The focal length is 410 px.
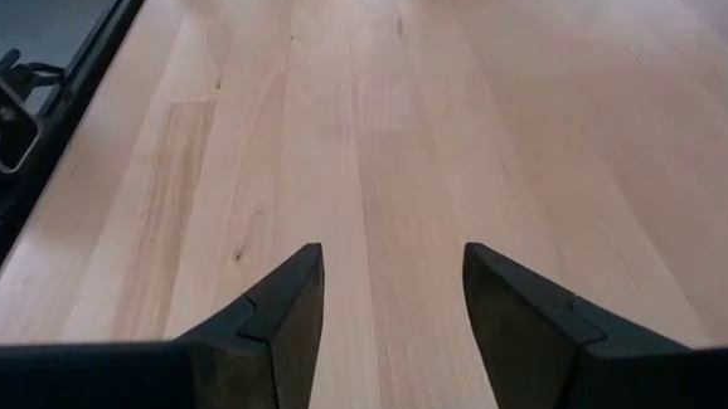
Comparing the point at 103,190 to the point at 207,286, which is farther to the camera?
the point at 103,190

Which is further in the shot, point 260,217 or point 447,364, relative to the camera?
point 260,217

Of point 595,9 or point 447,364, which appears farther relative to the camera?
point 595,9

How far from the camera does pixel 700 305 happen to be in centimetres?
18.6

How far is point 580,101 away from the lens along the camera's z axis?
0.273 m

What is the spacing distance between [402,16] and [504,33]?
8.4 centimetres

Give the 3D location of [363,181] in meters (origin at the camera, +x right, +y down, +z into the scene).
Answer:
(-0.001, -0.013, 0.233)

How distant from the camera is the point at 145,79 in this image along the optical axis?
0.972 feet

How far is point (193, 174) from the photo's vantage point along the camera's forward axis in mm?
238

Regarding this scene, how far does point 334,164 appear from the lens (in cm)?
24.1

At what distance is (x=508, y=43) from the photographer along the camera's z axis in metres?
0.316

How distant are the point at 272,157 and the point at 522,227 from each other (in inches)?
5.73

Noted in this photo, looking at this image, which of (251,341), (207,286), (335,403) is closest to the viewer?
(251,341)

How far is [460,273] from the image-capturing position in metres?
0.197

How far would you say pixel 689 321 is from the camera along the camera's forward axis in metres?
0.182

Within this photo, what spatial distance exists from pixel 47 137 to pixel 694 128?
40.2cm

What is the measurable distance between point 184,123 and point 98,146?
0.179ft

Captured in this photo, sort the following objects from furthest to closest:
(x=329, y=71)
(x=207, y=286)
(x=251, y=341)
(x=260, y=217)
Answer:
(x=329, y=71)
(x=260, y=217)
(x=207, y=286)
(x=251, y=341)

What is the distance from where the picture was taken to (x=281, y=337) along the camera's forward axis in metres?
0.066

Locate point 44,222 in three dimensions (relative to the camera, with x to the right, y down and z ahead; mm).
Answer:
(-177, 10, 219)

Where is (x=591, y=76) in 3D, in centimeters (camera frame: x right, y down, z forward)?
(15.9, -9.0, 28.9)

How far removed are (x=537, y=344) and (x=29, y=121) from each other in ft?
0.940

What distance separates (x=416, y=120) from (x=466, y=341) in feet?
0.468
